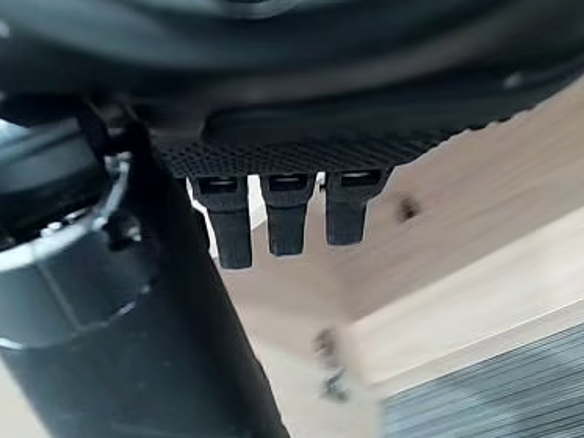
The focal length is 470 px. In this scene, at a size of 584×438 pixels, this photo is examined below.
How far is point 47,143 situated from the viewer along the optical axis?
0.186 ft

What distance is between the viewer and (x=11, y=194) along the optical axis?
0.058m

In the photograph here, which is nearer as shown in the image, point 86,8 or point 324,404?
point 86,8

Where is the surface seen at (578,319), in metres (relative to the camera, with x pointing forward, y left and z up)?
(0.568, -0.318, -0.116)

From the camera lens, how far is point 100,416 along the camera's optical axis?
0.198ft

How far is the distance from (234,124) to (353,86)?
0.016 meters

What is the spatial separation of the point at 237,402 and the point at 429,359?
597mm

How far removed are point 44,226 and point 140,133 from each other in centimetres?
1.8

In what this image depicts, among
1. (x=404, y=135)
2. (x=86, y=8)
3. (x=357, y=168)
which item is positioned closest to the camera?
(x=86, y=8)

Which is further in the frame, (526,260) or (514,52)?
(526,260)

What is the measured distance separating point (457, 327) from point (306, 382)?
20.5cm

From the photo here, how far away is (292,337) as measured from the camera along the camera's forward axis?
1.845ft

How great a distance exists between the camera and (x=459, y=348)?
1.972 feet

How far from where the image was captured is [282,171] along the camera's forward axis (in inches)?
3.41

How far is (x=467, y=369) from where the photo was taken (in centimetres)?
63.3

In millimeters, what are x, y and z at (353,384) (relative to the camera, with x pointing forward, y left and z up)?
(611, -80, -215)

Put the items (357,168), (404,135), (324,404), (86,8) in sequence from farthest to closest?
(324,404), (357,168), (404,135), (86,8)

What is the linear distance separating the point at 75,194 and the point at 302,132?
0.104ft

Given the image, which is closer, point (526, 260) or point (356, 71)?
point (356, 71)

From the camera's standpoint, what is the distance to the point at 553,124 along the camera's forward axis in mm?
639

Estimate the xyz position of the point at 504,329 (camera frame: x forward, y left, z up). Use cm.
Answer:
(58.0, -24.7, -13.1)

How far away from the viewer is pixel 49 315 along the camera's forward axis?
55mm
